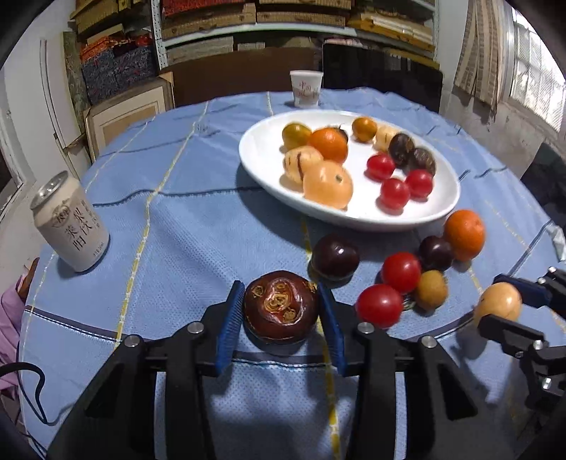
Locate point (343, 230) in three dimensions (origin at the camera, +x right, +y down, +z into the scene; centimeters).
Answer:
(5.5, -0.2, 18.2)

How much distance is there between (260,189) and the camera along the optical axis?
0.222 m

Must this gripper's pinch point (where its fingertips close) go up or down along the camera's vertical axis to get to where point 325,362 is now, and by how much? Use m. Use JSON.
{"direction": "down", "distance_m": 0.044}

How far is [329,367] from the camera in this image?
4.39 inches

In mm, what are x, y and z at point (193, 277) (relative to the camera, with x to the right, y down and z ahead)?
(-64, 33, 151)

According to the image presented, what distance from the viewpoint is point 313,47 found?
91.9cm

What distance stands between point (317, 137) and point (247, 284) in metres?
0.158

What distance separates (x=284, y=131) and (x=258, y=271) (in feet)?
0.565

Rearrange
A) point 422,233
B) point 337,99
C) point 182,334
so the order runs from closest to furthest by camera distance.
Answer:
point 182,334, point 422,233, point 337,99

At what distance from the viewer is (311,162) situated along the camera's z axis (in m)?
0.182

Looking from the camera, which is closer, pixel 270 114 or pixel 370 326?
pixel 370 326

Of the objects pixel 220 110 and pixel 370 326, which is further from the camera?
pixel 220 110

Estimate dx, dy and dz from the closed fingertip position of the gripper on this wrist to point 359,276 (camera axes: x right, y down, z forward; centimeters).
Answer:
(6.0, -0.2, 2.3)

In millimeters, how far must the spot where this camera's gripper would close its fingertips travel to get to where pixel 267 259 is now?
39

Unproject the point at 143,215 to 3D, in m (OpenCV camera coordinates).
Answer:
(-0.146, -0.019, 0.200)

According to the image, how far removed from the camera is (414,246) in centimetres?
16.8

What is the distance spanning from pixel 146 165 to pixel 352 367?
0.349 meters

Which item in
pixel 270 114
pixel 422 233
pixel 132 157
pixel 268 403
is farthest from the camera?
pixel 270 114

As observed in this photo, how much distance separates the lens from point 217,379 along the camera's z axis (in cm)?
10.6

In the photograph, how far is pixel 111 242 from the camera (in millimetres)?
181

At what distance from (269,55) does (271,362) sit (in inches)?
53.55

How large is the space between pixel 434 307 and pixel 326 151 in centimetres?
17.1

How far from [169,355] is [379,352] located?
0.074 meters

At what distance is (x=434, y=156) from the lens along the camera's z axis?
22.4 cm

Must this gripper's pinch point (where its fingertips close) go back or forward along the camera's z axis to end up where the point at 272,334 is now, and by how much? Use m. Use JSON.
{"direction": "back", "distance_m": 0.027}

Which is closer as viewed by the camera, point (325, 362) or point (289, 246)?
point (325, 362)

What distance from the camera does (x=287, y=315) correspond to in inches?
4.10
